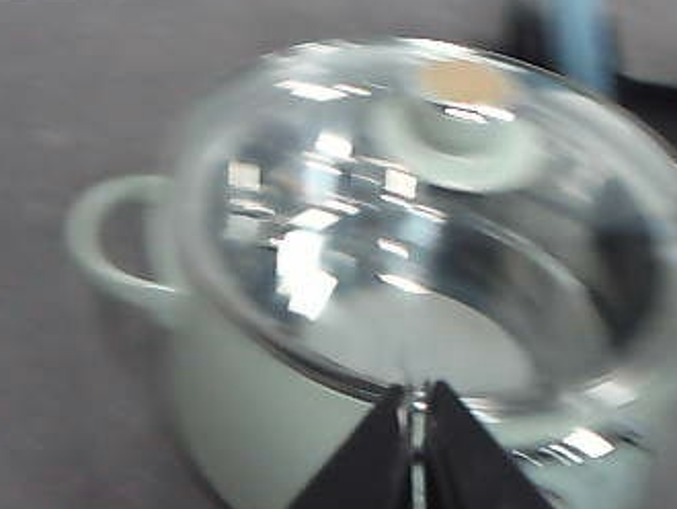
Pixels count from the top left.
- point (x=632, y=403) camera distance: 34.9cm.
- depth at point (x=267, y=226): 48.0cm.
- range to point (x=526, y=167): 37.7cm.
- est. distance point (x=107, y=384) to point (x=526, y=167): 25.2cm.
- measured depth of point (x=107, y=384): 50.0cm.
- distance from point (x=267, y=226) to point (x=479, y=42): 38.9cm.
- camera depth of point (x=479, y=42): 79.2cm.
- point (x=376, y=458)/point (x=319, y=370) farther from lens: Point (x=319, y=370).
